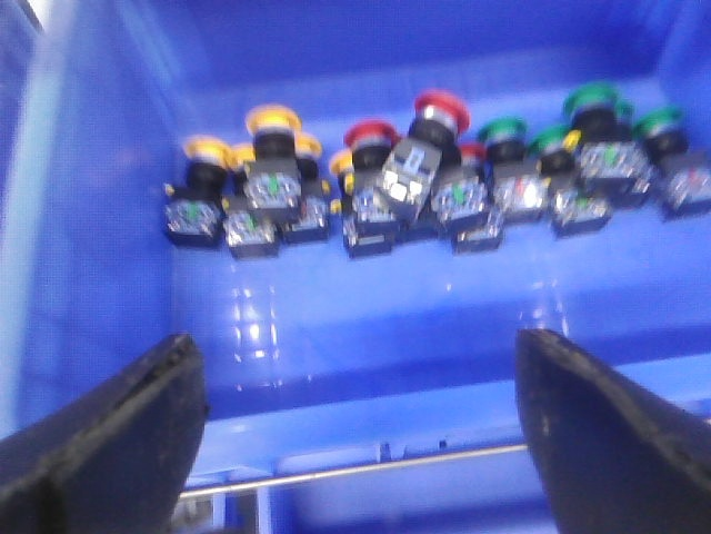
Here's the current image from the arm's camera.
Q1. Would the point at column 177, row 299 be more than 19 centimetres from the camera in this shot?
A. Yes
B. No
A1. A

